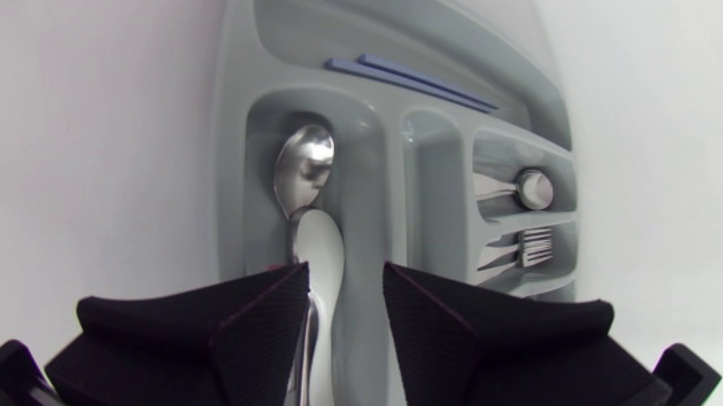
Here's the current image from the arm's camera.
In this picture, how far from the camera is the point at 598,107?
Depth: 45.1cm.
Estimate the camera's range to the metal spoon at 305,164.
12.9cm from the camera.
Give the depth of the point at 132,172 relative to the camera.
Its depth is about 9.7cm.
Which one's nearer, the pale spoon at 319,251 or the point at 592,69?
The pale spoon at 319,251, I think.
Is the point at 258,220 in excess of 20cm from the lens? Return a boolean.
false
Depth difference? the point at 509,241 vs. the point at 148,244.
It's 16.1cm farther away.
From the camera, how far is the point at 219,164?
About 9.1cm from the camera.
